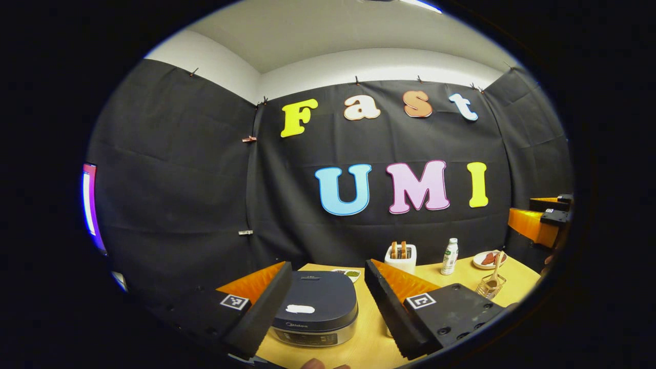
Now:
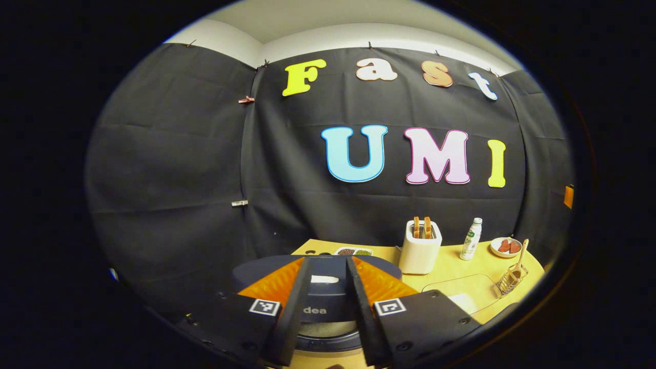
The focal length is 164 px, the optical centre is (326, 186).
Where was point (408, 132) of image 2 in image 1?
[389, 168]
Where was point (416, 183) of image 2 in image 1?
[399, 213]
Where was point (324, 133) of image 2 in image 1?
[317, 173]
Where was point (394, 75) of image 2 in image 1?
[378, 112]
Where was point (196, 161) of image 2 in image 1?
[208, 194]
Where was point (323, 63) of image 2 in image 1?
[315, 104]
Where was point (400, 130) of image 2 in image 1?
[382, 167]
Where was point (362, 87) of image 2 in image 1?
[349, 127]
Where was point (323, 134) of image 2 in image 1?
[316, 174]
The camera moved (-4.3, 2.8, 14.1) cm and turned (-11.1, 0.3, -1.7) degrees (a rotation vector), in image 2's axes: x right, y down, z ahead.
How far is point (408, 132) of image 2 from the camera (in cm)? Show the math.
In image 1: (389, 168)
Lens distortion: too large to triangulate
Depth by eye ~ 68.6 cm
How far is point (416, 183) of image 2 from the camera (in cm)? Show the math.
In image 1: (399, 213)
Lens distortion: too large to triangulate
Depth by eye ~ 69.2 cm
